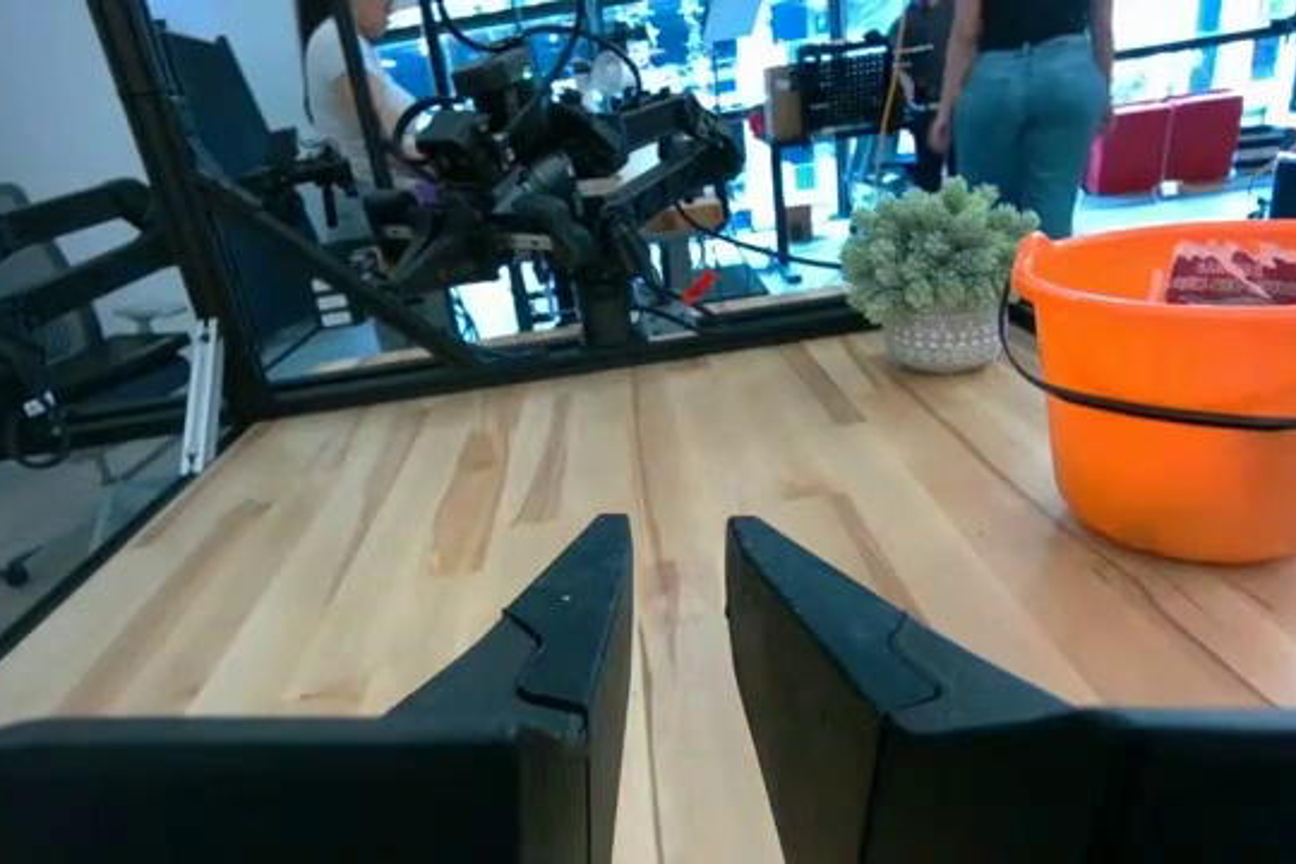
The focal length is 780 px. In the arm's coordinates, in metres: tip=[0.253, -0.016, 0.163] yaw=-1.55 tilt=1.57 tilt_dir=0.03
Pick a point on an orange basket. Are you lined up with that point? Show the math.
Orange basket: at (1215, 382)
Going straight down, the gripper lands: below the picture
Error right in the picture ≈ 0.213 m
Error up in the picture ≈ 0.194 m
Picture right, in the arm's axes = (cos(yaw), sin(yaw)) = (cos(-1.55), sin(-1.55)) = (0.021, -1.000)
Picture up, in the arm's axes = (-sin(yaw), cos(yaw)) = (1.000, 0.021)
Move = error right · picture right + error up · picture up = 0.213 · (0.021, -1.000) + 0.194 · (1.000, 0.021) = (0.198, -0.209) m
Target = tip + move = (0.253, -0.016) + (0.198, -0.209) = (0.451, -0.225) m
Distance to move = √(0.198² + (-0.209)²) = 0.288 m
Lined up (within 0.02 m)? 0.288 ≥ 0.02, so no
